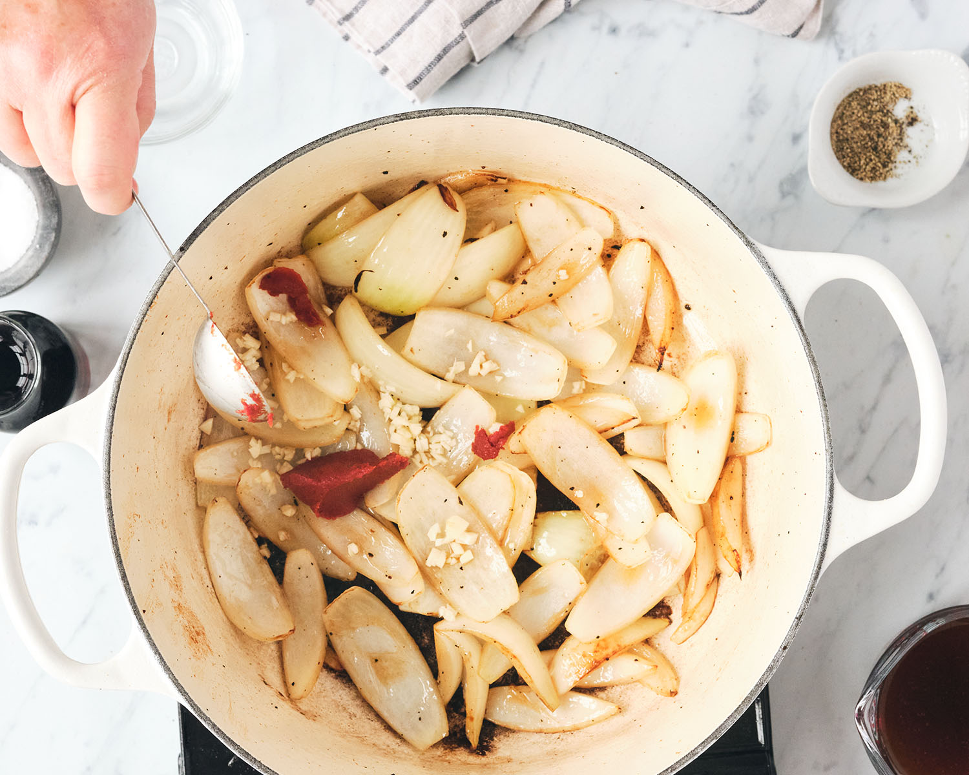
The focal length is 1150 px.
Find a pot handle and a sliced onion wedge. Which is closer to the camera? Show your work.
Pot handle: pixel (926, 375), depth ~ 40.9 cm
Sliced onion wedge: pixel (484, 348), depth ~ 47.0 cm
Comparison: 40.9 < 47.0
Closer: pot handle
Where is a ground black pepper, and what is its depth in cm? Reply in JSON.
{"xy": [871, 130], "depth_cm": 49.0}
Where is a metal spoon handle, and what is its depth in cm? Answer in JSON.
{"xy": [170, 253], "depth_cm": 41.9}
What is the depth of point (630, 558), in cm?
46.0
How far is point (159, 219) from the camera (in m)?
0.497
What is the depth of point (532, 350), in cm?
46.6
